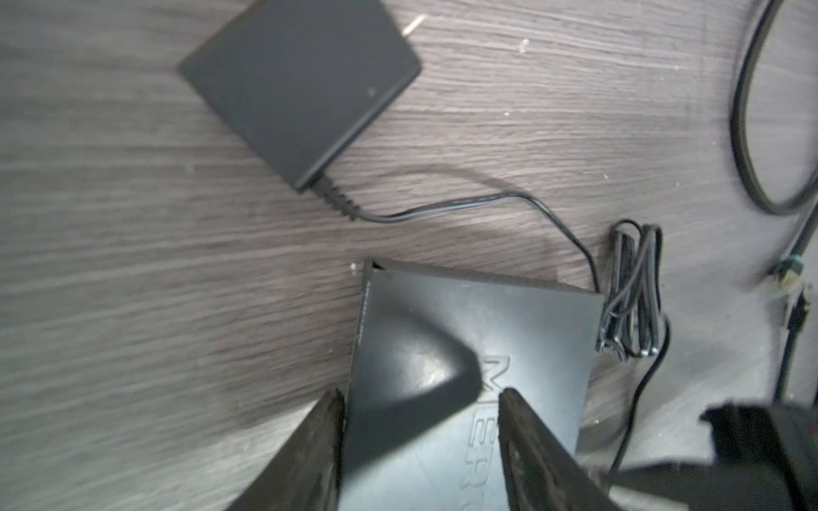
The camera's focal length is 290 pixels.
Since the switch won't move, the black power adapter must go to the right in the image to meet it.
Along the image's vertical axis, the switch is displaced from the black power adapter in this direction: down.
